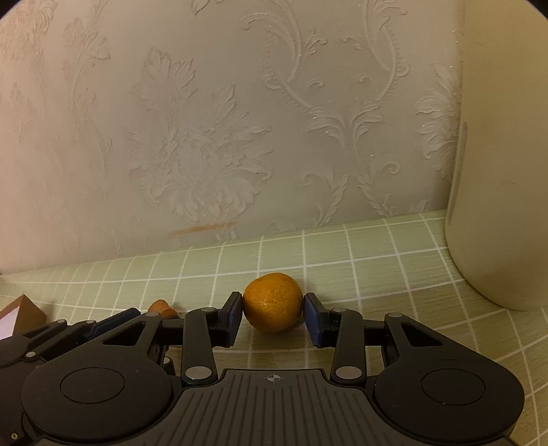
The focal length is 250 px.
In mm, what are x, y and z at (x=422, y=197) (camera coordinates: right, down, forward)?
(142, -37, 217)

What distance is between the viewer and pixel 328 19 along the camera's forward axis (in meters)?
0.126

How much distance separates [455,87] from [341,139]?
0.113 meters

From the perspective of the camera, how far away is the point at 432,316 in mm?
139

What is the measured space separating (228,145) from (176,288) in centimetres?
13.0

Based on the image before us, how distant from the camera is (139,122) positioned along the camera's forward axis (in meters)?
0.184

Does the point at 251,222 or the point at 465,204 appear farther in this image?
the point at 251,222

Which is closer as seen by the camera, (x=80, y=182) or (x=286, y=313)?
(x=286, y=313)

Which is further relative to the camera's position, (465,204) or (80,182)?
(80,182)

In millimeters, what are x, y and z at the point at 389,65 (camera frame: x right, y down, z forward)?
(84, -125, 144)

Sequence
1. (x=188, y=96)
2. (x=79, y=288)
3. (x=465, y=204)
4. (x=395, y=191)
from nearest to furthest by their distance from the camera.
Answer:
(x=465, y=204) → (x=188, y=96) → (x=395, y=191) → (x=79, y=288)

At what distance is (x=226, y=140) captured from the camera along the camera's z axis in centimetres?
19.6

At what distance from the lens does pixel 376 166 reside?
20.2 cm

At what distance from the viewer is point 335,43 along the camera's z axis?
13.9cm

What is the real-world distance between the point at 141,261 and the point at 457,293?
29.4 centimetres

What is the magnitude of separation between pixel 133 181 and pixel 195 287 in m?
0.122

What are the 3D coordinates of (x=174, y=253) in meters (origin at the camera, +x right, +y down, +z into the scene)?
(-0.102, 0.018, 0.247)

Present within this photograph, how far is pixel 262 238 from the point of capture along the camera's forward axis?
0.234m

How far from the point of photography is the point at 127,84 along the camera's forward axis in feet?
0.520

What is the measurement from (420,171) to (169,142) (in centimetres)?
22.3

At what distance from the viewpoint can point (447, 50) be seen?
12.4cm

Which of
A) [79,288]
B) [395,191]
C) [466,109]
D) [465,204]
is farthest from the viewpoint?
[79,288]

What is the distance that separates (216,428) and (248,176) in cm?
20.0
